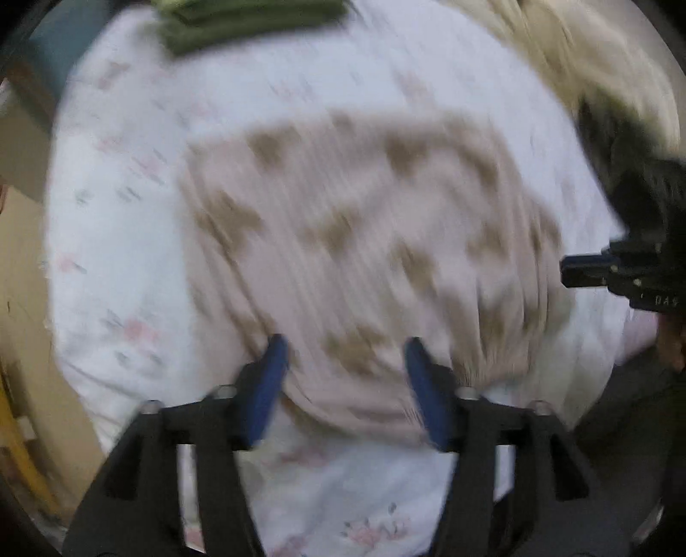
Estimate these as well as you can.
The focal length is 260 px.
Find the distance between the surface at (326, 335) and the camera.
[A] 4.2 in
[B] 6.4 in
B

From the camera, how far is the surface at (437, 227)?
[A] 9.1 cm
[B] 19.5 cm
B

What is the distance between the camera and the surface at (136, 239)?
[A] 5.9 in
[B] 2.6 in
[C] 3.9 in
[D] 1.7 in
A

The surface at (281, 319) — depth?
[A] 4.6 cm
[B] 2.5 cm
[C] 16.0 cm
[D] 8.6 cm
C

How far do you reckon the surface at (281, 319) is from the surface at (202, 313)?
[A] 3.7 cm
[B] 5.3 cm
B

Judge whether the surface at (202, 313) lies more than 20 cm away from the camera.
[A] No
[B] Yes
A

